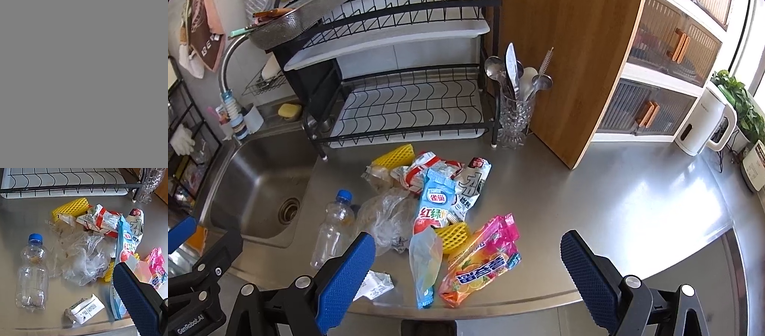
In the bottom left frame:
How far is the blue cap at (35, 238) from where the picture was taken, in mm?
374

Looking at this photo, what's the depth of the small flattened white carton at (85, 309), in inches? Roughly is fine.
11

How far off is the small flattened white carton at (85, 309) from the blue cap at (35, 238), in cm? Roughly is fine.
18

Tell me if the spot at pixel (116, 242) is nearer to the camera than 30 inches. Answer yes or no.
yes

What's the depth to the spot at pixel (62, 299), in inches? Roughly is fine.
14

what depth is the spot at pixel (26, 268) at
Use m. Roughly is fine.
0.37

